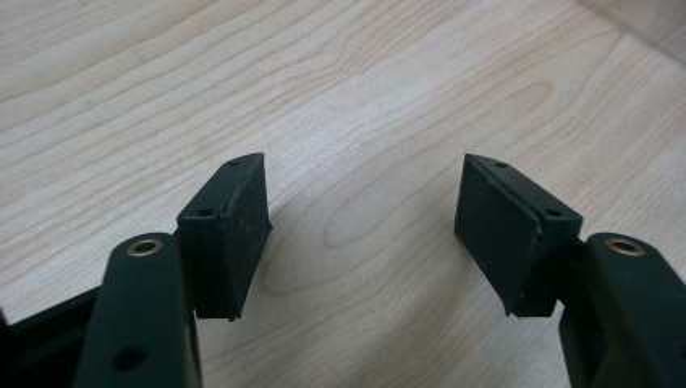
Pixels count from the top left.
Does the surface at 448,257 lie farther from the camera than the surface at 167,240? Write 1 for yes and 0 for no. 1
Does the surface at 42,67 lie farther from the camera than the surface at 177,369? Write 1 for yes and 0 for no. 1
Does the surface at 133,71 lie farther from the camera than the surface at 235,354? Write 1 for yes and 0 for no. 1
